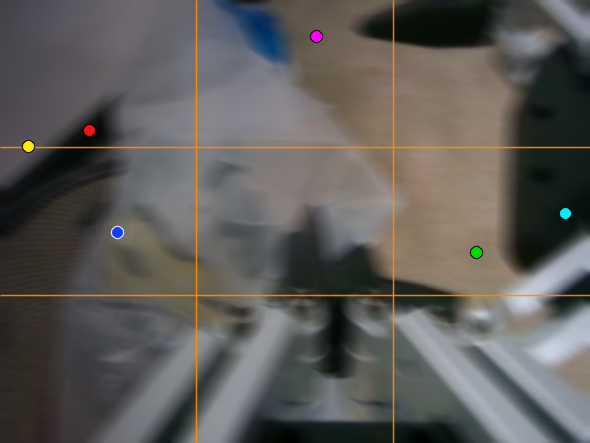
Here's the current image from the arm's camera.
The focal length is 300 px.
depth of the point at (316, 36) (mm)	599
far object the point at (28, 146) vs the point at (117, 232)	point at (28, 146)
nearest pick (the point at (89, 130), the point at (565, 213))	point at (565, 213)
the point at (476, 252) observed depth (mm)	465
